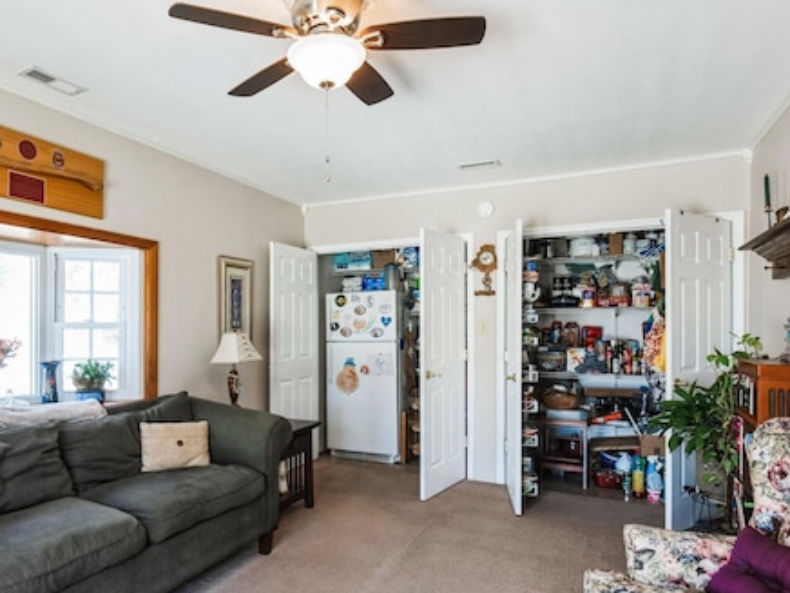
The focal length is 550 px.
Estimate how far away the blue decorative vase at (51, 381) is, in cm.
335.5
